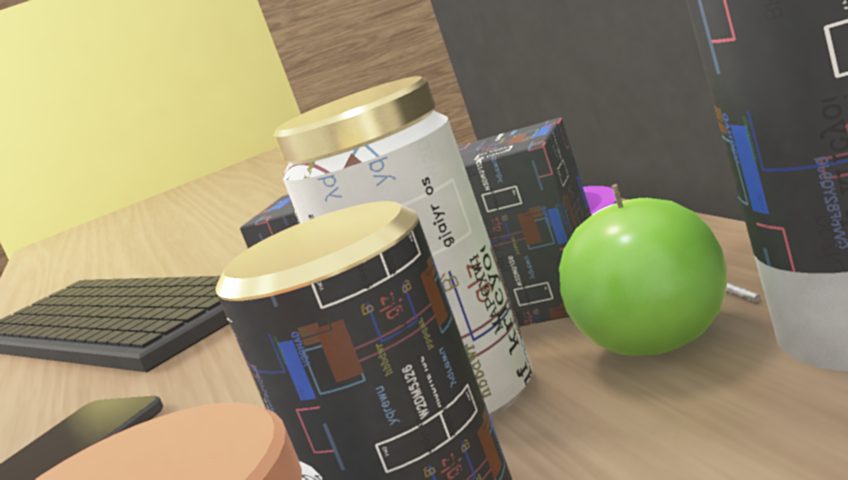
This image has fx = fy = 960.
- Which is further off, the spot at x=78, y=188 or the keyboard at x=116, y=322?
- the spot at x=78, y=188
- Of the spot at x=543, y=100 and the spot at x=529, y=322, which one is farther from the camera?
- the spot at x=543, y=100
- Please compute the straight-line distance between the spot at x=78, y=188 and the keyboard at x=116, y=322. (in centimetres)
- around 86.9 centimeters
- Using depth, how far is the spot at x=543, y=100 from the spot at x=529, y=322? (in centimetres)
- around 99.0 centimeters
